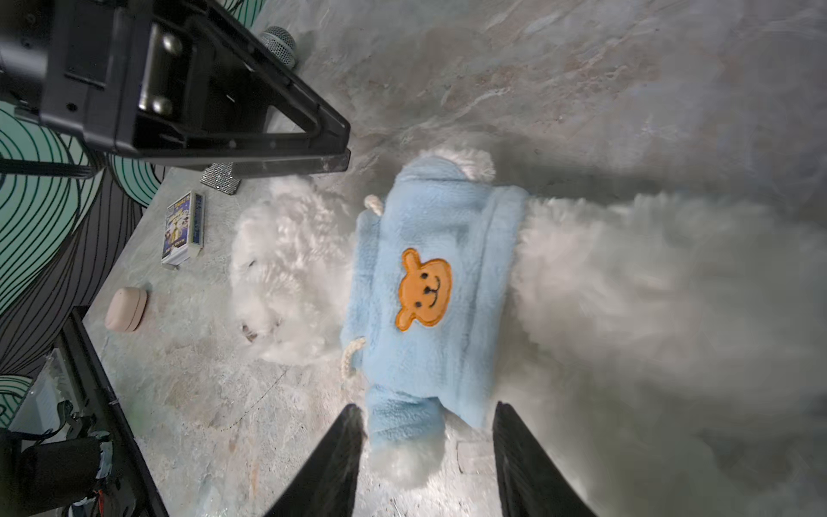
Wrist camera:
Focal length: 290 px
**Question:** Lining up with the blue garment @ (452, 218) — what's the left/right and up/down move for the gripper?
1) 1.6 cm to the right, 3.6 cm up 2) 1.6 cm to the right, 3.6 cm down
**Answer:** 1

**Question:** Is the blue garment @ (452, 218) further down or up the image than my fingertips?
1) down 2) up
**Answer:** 2

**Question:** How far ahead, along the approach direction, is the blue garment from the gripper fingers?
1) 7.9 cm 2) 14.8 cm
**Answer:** 1

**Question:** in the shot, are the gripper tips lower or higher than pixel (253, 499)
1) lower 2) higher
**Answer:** 2

